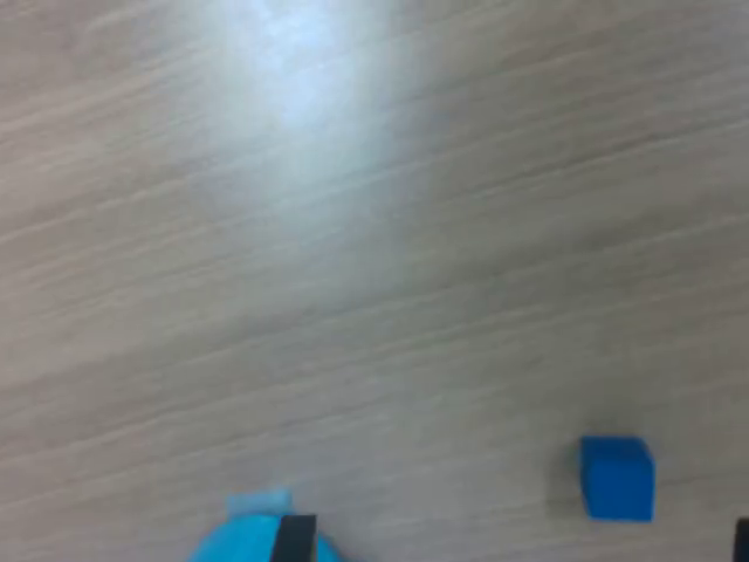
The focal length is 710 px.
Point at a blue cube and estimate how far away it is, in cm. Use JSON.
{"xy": [617, 471], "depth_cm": 29.1}
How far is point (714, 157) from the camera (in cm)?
29.3
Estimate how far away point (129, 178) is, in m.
0.333
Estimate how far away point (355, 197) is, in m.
0.318
